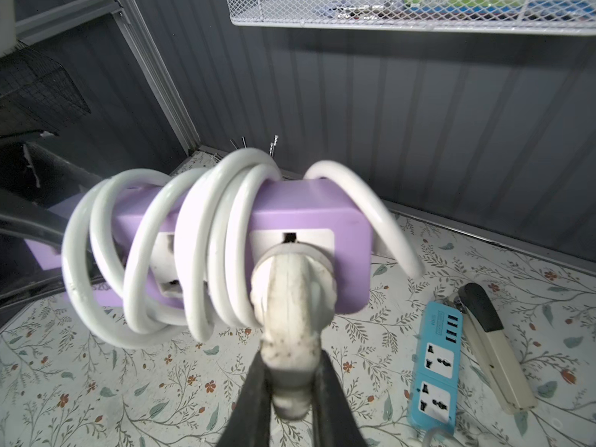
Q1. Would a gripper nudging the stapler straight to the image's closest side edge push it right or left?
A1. Right

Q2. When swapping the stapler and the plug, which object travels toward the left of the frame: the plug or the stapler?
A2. The stapler

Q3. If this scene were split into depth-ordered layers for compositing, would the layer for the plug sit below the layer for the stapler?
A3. No

